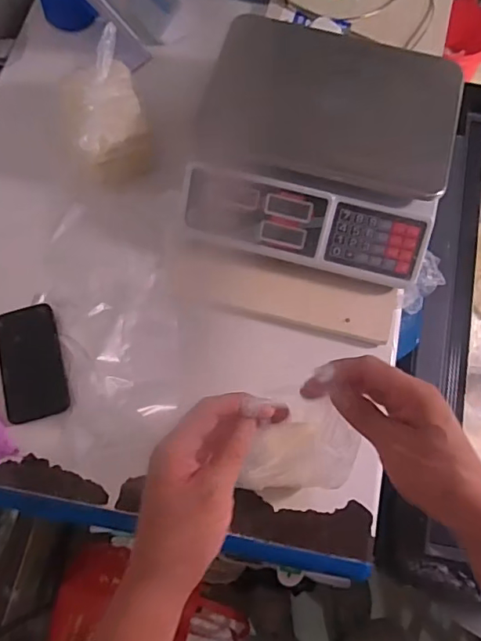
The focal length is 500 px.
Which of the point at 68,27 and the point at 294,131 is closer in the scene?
the point at 294,131

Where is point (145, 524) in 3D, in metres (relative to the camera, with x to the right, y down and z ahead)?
(-0.066, 0.143, 0.353)

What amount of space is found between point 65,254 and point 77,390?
0.648 ft

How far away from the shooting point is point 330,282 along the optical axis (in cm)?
69.3

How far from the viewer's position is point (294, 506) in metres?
0.613

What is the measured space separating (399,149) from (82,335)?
483 mm

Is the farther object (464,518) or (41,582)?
(41,582)

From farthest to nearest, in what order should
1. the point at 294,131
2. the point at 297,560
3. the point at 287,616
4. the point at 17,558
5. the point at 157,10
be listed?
the point at 287,616 → the point at 17,558 → the point at 157,10 → the point at 294,131 → the point at 297,560

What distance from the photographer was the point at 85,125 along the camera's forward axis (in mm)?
702

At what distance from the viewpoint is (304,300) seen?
0.693 meters

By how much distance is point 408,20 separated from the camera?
85.7 centimetres

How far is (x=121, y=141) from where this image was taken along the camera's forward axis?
710mm

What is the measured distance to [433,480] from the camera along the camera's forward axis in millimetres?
348

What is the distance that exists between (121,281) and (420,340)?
1.424 ft

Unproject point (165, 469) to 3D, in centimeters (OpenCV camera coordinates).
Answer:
(-5.4, 10.8, 36.5)

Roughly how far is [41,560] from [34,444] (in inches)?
28.38

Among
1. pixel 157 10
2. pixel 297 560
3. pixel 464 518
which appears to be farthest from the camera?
pixel 157 10

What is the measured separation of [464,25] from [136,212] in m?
1.624

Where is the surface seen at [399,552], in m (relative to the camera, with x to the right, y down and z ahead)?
(0.207, 0.304, 0.638)

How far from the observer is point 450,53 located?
180.1cm

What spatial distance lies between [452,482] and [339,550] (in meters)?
0.309

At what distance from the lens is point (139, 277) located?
71.4 cm
